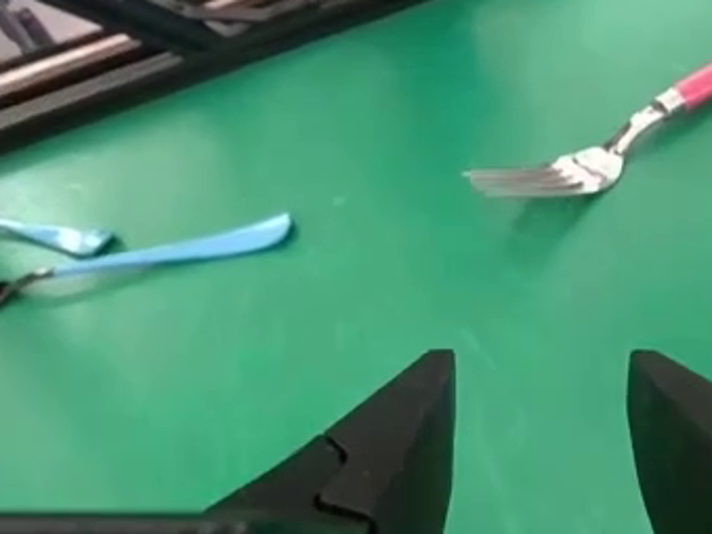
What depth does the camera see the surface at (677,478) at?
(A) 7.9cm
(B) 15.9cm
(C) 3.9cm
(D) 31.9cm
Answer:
A
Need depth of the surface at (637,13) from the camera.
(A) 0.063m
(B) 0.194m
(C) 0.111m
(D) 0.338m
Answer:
D
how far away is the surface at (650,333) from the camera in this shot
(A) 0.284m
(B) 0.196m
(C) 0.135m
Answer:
B
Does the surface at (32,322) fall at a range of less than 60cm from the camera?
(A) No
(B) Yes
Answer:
B
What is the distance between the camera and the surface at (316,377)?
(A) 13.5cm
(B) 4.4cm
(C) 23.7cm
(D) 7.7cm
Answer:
C
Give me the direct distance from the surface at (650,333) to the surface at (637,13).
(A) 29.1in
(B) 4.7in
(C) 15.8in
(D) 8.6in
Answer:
D
